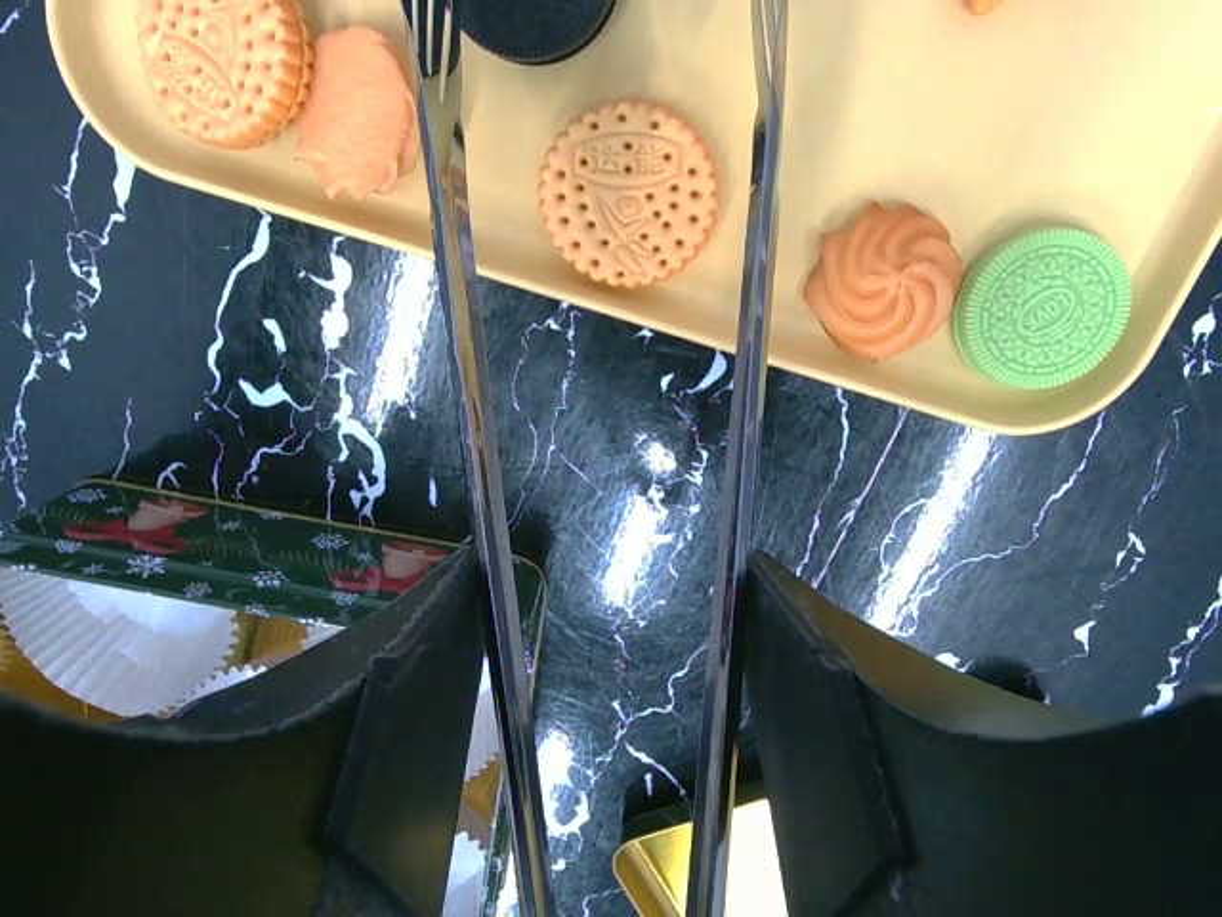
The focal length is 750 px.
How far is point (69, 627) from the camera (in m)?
0.25
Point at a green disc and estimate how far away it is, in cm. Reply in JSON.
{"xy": [1041, 310], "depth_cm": 20.3}
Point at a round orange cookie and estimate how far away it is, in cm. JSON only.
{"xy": [625, 176], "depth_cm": 19.6}
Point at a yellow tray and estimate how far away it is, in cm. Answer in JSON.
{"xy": [1037, 113], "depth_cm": 19.3}
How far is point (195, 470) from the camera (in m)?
0.25
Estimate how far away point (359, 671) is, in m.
0.09
